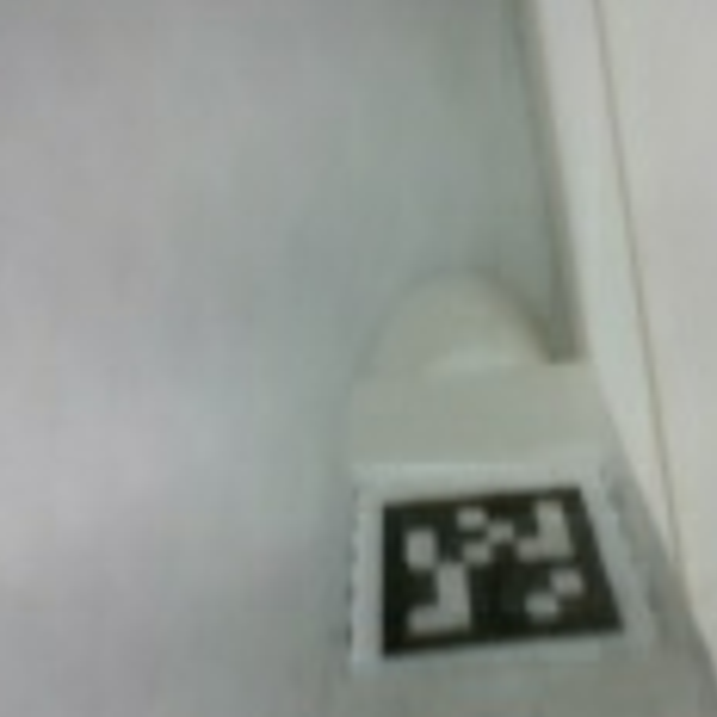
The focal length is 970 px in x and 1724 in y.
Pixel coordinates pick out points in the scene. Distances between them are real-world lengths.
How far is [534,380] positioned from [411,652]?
4.8 cm

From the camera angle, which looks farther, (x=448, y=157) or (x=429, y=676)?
(x=448, y=157)

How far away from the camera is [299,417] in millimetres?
147

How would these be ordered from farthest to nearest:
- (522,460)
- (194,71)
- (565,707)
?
1. (194,71)
2. (522,460)
3. (565,707)

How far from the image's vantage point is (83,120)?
0.142 m

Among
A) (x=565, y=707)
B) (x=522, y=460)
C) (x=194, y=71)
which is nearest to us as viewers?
(x=565, y=707)

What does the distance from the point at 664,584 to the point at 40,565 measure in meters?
0.104

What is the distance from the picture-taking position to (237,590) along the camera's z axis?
15.2 centimetres

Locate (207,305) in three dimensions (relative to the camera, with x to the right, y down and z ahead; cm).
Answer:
(-2.2, -0.4, 14.5)

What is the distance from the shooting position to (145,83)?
0.461 ft

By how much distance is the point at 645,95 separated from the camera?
0.370ft

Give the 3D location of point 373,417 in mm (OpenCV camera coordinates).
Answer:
(2, 4, 108)

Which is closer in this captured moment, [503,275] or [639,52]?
[639,52]

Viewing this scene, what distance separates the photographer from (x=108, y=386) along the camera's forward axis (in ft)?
0.484

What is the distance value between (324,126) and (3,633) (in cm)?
6.6

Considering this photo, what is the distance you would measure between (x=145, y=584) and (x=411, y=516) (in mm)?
71

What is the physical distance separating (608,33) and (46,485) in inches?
3.54

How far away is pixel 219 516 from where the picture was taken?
150 mm

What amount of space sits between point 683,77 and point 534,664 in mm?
57

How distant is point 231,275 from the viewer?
0.474ft

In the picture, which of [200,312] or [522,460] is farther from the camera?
[200,312]

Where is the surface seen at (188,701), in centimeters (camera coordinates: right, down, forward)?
(-2.6, 3.0, 15.5)

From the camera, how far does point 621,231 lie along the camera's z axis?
115 millimetres
